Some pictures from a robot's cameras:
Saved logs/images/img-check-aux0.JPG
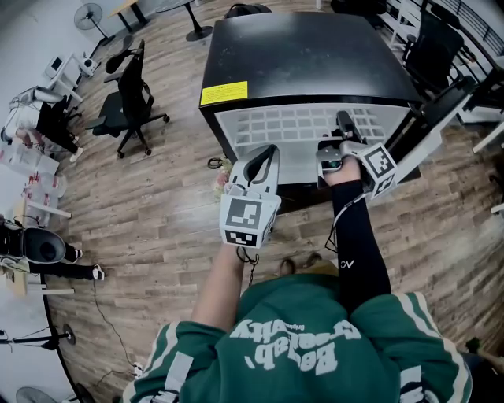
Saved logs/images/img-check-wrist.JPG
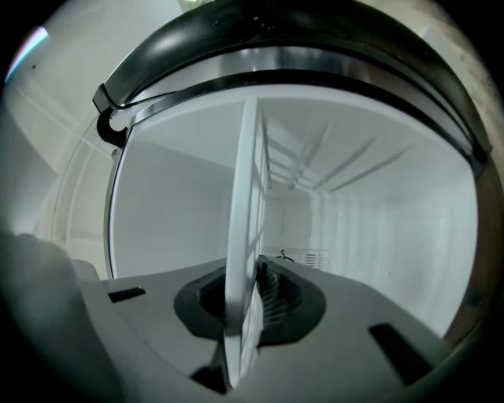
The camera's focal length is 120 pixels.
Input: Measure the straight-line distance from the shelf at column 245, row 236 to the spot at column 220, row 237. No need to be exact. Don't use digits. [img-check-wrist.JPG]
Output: Twenty centimetres.
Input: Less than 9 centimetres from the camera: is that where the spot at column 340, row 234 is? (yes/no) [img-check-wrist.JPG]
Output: No.
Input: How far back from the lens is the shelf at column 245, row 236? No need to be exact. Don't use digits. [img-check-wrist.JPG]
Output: Six centimetres.
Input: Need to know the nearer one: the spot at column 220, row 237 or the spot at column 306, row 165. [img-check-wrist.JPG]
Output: The spot at column 306, row 165.
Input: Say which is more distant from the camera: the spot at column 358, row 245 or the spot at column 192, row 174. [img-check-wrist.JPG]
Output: The spot at column 358, row 245.
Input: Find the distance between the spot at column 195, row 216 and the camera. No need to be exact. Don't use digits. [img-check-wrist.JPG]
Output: Seventeen centimetres.
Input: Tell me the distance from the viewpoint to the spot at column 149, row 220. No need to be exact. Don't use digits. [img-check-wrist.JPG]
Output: Eleven centimetres.
